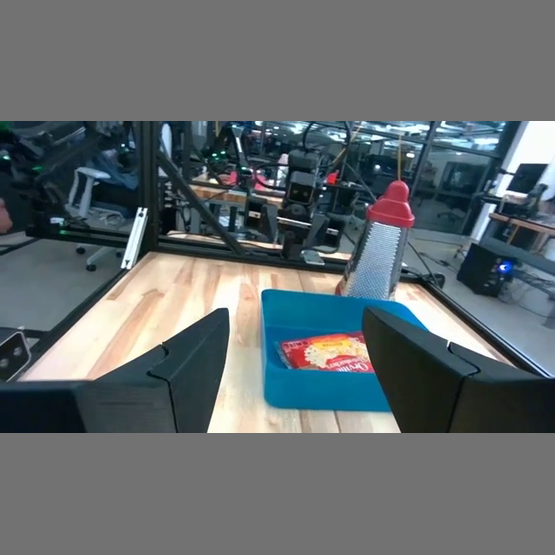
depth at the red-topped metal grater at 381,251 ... 0.51m
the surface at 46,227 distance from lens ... 0.66m
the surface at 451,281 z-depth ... 3.26m
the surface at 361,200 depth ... 4.53m
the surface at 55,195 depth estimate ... 0.64m
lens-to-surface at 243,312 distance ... 0.51m
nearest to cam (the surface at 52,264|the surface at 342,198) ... the surface at 52,264
